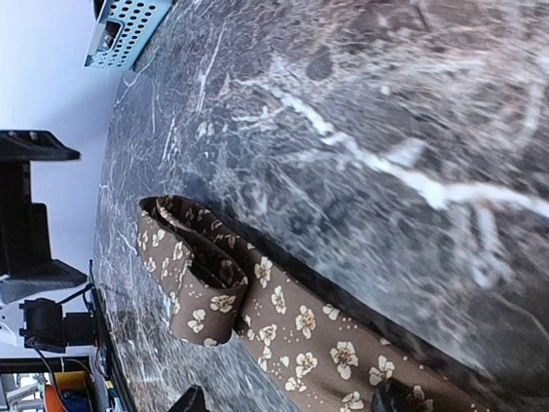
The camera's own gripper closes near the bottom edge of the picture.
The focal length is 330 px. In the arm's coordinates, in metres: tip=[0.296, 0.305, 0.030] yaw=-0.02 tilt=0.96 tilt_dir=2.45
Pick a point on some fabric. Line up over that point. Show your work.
Fabric: at (328, 362)
Going straight down, the gripper lands at: (333, 387)
Gap right in the image: about -0.002 m
Gap up in the image: about 0.009 m
Image right, in the arm's axes = (cos(yaw), sin(yaw)) = (cos(-0.02), sin(-0.02)) = (1.000, -0.020)
Image up, in the arm's axes = (-sin(yaw), cos(yaw)) = (0.020, 1.000)
Move = gap right * image right + gap up * image up = -0.002 * (1.000, -0.020) + 0.009 * (0.020, 1.000) = (-0.002, 0.009) m
Target = tip + move = (0.296, 0.305) + (-0.002, 0.009) = (0.294, 0.314) m
Length of the move = sqrt((-0.002)^2 + 0.009^2) = 0.009 m
Lined up before moving (within 0.02 m)? 0.009 < 0.02, so yes
